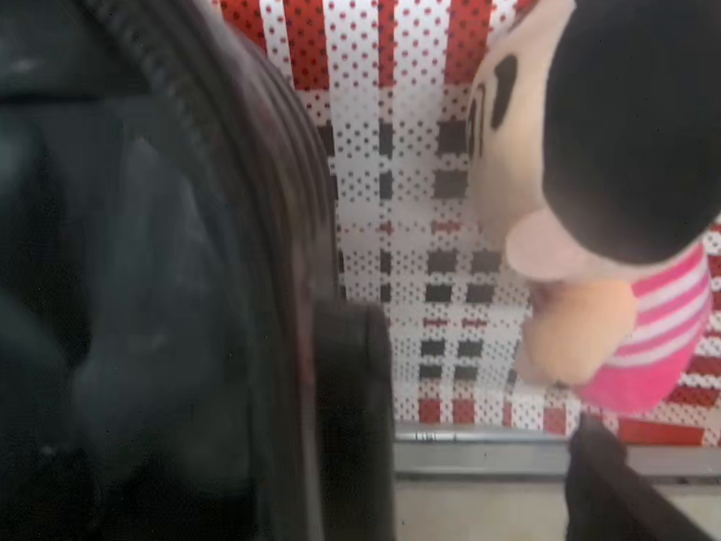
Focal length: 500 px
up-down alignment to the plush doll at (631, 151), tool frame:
up: 3 centimetres
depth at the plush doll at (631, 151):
16 centimetres
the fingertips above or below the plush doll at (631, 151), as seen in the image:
below
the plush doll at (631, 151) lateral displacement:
right: 10 centimetres
